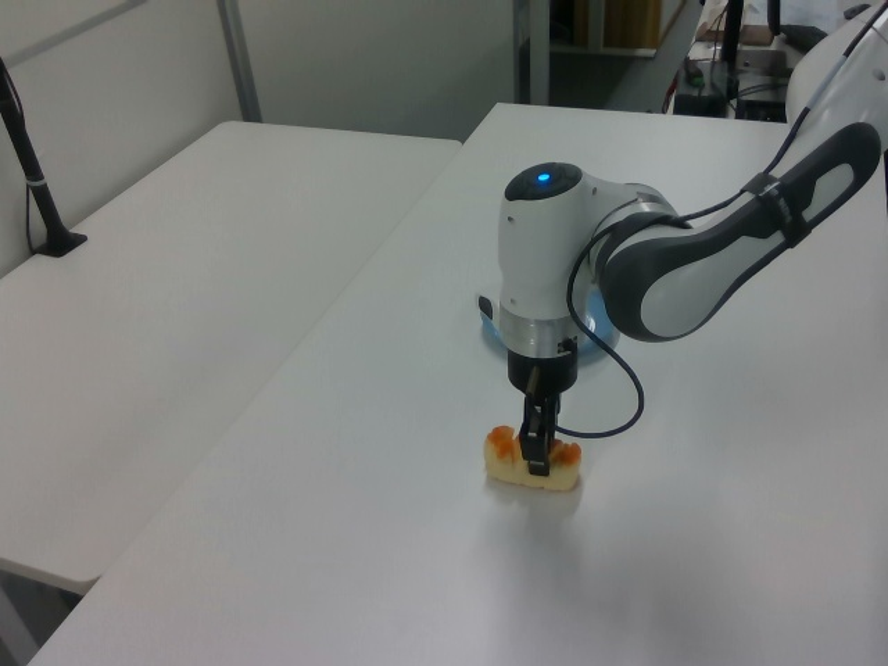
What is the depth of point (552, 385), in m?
0.854
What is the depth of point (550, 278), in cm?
77.1
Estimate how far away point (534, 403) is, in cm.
86.9
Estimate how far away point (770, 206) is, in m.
0.685
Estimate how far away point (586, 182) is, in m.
0.750
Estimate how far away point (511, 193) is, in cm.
75.5
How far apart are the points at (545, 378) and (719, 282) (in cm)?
21.2
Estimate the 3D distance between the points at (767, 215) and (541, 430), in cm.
34.0
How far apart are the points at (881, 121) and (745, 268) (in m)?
0.160
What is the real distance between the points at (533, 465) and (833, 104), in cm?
46.5
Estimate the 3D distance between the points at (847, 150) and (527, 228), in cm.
26.4
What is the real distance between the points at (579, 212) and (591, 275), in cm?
8.0
